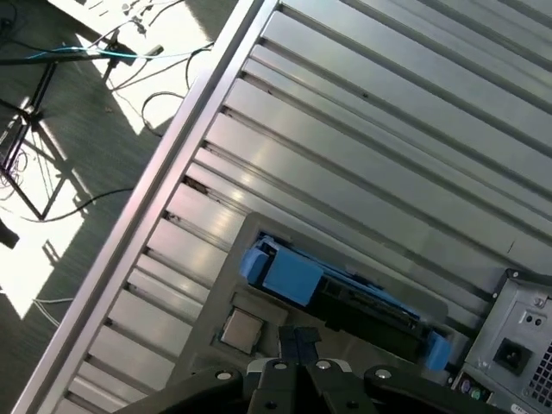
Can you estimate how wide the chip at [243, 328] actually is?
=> roughly 3.3 cm
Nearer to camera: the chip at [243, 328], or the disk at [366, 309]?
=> Should be the disk.
